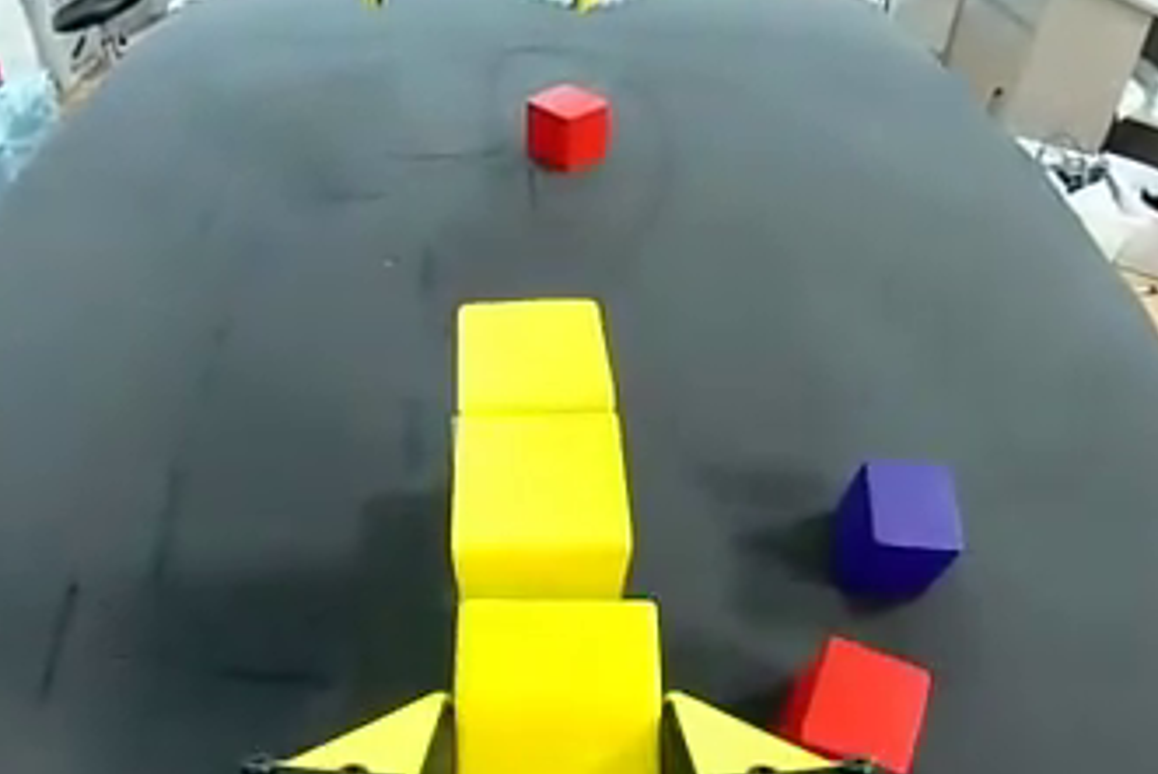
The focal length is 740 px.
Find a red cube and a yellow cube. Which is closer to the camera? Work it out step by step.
Red cube: pixel (572, 127), depth ≈ 33.4 cm
Yellow cube: pixel (558, 681), depth ≈ 10.7 cm
Compare the depths: 10.7 < 33.4
Closer: yellow cube
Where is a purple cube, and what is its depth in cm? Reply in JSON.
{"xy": [897, 534], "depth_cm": 19.2}
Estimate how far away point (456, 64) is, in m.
0.437
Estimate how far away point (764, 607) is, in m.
0.211
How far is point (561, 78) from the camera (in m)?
0.423
